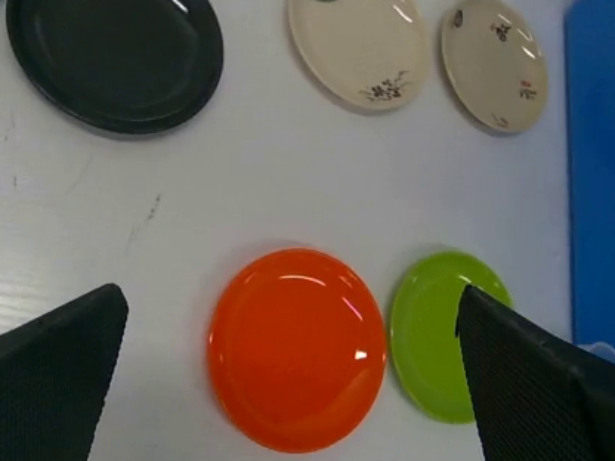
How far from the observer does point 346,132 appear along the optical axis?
1.670 ft

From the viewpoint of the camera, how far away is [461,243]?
55.3 centimetres

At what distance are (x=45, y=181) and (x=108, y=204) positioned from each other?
4.3 centimetres

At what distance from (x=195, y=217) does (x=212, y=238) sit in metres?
0.019

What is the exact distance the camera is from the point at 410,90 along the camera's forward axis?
0.540m

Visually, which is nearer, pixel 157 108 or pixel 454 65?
pixel 157 108

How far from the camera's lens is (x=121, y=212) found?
15.90 inches

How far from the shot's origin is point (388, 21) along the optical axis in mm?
551

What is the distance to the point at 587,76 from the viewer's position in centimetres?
64.2

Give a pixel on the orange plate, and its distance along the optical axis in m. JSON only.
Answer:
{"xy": [297, 349], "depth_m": 0.445}

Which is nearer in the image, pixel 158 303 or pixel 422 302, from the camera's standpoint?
pixel 158 303

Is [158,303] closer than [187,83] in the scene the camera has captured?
Yes

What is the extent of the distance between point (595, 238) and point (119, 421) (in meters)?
0.486

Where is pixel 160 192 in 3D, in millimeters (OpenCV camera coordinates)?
(-106, -27, 420)

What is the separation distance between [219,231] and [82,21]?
0.177m

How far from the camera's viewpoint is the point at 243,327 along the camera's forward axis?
16.67 inches

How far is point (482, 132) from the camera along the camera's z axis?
59.3 cm

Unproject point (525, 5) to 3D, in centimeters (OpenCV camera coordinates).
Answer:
(25.1, -26.0, 66.3)
